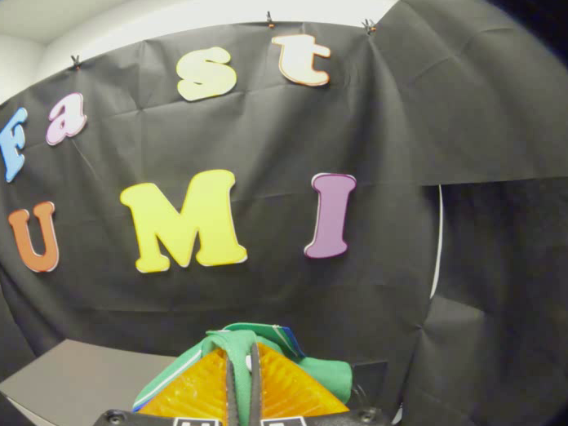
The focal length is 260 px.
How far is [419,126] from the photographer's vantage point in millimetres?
684

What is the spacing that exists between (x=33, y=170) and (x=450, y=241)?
154.1 cm

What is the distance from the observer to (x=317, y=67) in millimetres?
753

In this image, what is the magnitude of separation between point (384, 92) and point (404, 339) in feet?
3.210

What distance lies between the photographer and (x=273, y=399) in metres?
0.078

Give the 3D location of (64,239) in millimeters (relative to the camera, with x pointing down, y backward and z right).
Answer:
(84, -699, -787)

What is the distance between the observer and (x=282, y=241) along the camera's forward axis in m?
0.780

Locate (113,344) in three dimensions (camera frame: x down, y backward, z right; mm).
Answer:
(583, -741, -656)

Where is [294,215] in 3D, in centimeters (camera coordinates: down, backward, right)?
(0.6, -77.6, 3.0)

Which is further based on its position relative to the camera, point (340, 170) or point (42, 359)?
point (340, 170)

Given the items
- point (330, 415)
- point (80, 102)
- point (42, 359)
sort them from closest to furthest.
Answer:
point (330, 415) → point (42, 359) → point (80, 102)

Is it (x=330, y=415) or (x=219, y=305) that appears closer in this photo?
(x=330, y=415)

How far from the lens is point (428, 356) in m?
0.668

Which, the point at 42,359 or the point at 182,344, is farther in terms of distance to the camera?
the point at 182,344

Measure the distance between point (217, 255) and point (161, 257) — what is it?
0.176m

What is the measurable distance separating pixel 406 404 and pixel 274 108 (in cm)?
131.8

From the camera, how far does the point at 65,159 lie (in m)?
0.687

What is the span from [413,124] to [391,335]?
2.752 ft

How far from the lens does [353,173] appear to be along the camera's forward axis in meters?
0.788

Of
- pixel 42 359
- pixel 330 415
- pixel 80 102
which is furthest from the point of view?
pixel 80 102

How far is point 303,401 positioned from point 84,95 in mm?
1143

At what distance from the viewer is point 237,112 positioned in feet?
2.418

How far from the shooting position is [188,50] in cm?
71.4
